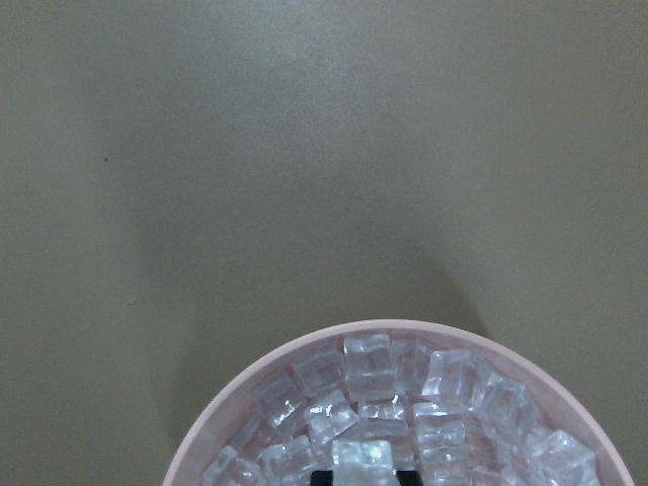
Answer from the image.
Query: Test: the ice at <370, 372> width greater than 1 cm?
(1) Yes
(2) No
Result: 1
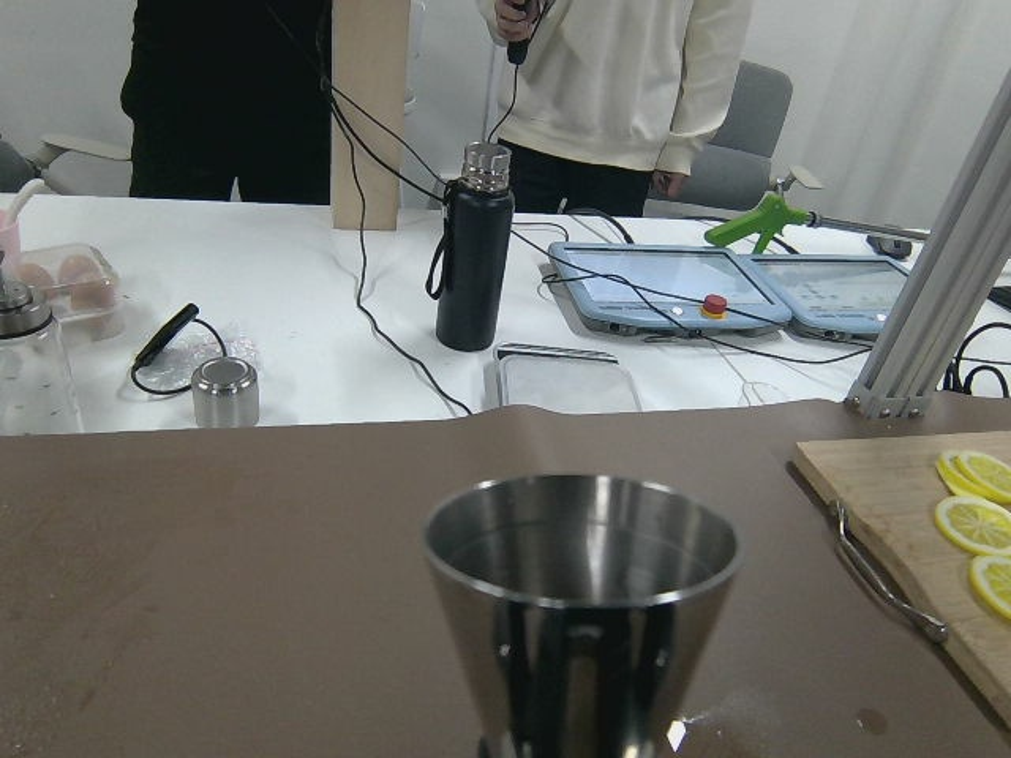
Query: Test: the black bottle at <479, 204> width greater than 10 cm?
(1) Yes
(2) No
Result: 2
